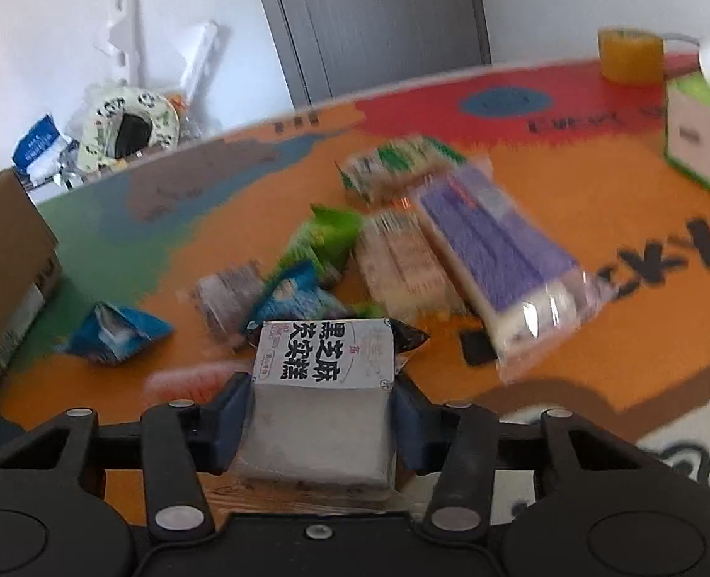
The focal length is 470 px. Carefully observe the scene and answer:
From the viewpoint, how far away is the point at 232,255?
313 millimetres

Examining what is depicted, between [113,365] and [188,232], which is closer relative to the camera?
[113,365]

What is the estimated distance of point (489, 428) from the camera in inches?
3.50

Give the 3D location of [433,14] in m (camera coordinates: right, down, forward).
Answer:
(0.347, -1.128, 1.710)

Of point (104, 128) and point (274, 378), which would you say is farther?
point (104, 128)

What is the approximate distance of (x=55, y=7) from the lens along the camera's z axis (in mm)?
1419

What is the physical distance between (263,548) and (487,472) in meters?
0.038

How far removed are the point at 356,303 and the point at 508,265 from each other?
7.8 cm

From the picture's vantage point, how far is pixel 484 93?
0.457 meters

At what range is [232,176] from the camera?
419mm

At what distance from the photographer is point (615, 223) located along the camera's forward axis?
252 millimetres

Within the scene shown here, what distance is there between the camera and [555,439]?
0.081 meters

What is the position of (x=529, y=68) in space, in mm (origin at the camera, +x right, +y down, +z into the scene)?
(216, -262, 500)

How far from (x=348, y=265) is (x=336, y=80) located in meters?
1.807

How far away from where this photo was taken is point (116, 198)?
0.459 metres

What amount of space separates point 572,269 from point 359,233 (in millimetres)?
112

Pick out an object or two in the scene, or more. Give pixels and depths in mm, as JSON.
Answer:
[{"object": "white snack pack", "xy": [322, 410], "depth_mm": 127}]

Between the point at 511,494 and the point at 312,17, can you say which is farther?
the point at 312,17
